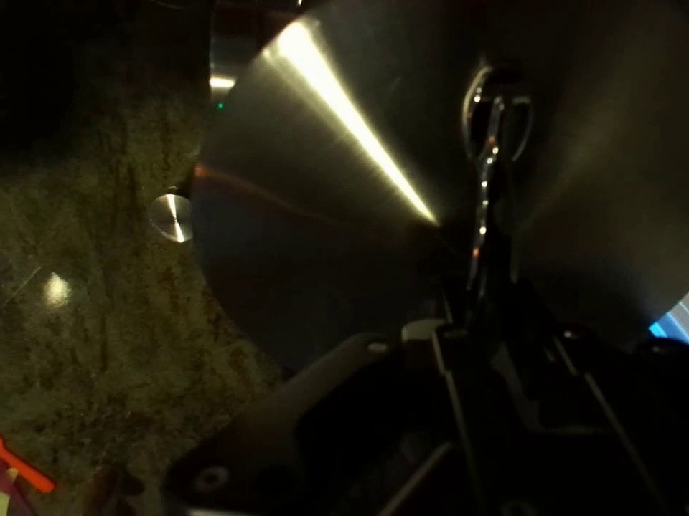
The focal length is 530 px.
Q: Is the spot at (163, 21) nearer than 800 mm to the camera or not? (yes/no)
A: yes
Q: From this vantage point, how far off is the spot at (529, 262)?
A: 181 mm
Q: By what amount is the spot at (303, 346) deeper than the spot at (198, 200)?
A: 32 mm
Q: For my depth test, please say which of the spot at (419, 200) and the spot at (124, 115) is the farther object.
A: the spot at (124, 115)
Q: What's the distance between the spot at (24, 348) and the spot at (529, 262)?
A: 648 mm
